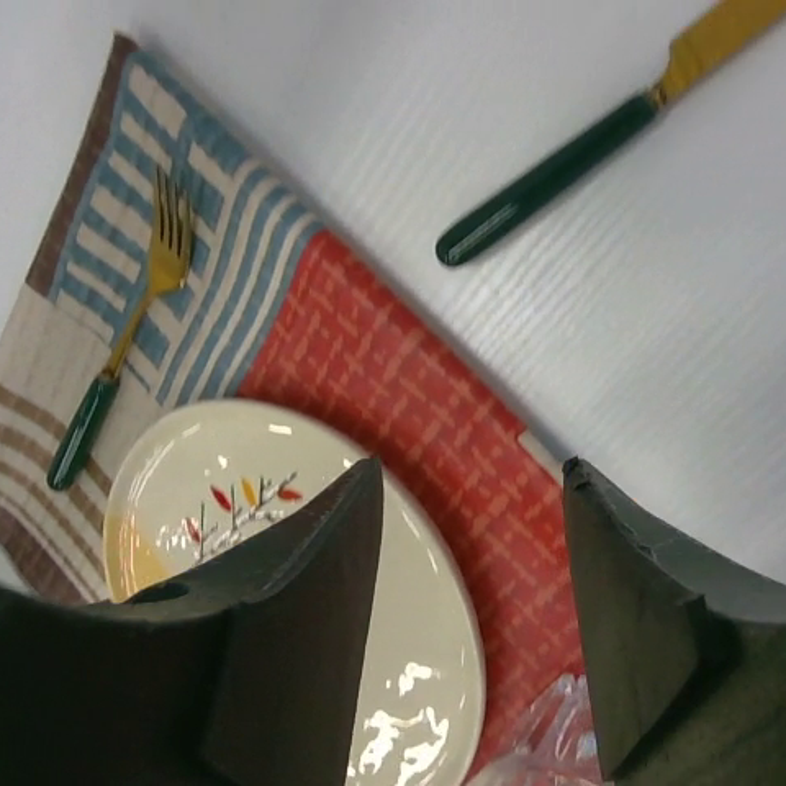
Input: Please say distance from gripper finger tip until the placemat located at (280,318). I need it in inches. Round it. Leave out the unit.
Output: 6
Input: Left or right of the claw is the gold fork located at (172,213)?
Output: left
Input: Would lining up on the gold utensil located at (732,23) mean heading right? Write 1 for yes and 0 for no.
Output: 1
